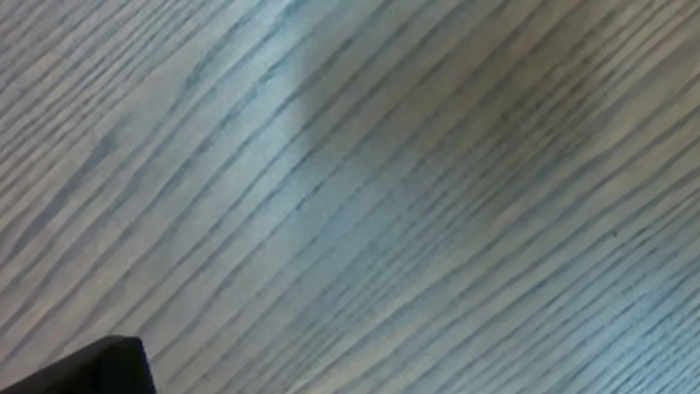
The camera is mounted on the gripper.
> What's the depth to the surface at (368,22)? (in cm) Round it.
Roughly 25 cm.
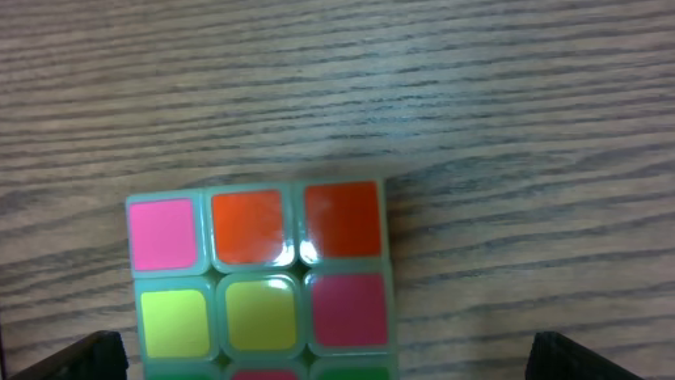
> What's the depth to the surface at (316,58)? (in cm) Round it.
Roughly 14 cm.
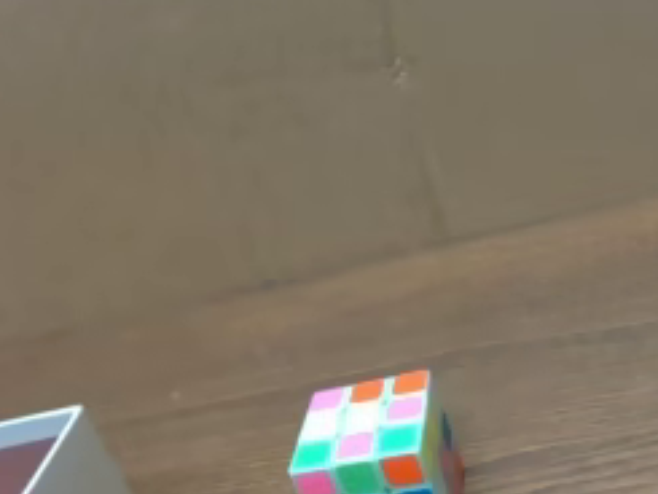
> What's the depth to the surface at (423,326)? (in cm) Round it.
Roughly 54 cm.
